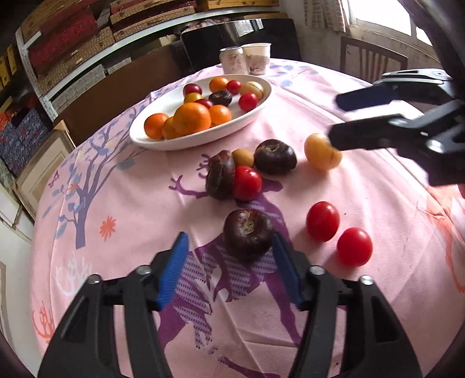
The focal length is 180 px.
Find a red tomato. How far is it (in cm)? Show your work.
Position in the image: (246, 183)
Opposite edges: (244, 202), (250, 167)
Size in the image = sqrt((250 - 244)**2 + (202 - 167)**2) = 36 px
Physical size ~ 3.1 cm
Distance from the camera = focal length * physical size / size in the image = 180 * 3.1 / 36 = 15.5 cm
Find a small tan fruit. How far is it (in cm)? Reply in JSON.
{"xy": [242, 158], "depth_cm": 16.8}
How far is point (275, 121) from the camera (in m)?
0.239
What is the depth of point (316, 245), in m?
0.128
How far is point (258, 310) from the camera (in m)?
0.108
